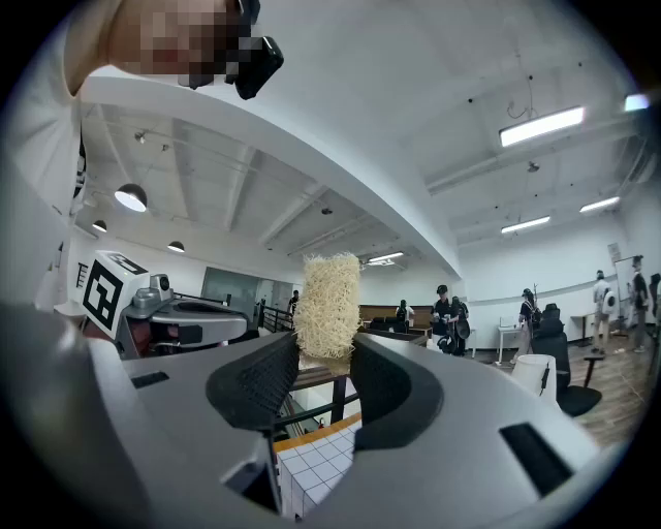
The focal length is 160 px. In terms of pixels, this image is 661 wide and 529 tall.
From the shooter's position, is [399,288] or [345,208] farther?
[399,288]

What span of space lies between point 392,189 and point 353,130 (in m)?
0.67

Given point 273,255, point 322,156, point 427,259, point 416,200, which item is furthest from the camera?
point 273,255

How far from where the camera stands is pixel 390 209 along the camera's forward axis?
1277 millimetres

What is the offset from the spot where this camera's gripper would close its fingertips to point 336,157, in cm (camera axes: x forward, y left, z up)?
(80.1, -6.3, 72.3)

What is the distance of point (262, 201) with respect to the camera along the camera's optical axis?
3763mm

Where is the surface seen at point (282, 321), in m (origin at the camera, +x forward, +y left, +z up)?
(4.870, 1.489, -2.026)

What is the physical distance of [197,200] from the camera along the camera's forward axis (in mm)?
3701

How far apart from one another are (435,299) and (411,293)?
2.702ft

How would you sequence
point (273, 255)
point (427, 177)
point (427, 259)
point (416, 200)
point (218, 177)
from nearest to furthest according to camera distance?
point (416, 200)
point (427, 177)
point (218, 177)
point (427, 259)
point (273, 255)

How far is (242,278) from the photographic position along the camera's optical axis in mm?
6364

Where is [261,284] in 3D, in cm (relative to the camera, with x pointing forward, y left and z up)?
(682.0, 301.3, -110.2)

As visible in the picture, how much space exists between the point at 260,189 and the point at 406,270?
515.3cm

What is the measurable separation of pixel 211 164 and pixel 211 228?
3.68 m

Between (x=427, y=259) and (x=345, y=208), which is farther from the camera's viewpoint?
(x=427, y=259)

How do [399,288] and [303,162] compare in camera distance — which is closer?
[303,162]

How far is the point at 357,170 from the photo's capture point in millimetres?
1039

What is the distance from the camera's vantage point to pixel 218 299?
5.69m

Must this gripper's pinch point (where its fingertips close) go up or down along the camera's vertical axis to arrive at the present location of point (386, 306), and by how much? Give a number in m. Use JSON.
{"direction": "down", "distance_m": 1.653}

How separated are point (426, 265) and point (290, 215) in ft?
14.68

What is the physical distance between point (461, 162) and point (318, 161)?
266.9cm

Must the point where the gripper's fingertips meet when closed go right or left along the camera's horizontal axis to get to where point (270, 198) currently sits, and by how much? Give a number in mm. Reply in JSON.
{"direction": "left", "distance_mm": 1427}

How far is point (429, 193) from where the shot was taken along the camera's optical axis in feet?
7.99

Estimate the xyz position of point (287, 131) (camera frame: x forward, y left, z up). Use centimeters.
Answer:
(70.7, 22.0, 71.4)

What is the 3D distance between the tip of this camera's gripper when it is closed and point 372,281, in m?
6.48

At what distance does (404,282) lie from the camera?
516.9cm

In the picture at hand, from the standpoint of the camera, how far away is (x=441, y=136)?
159.3cm
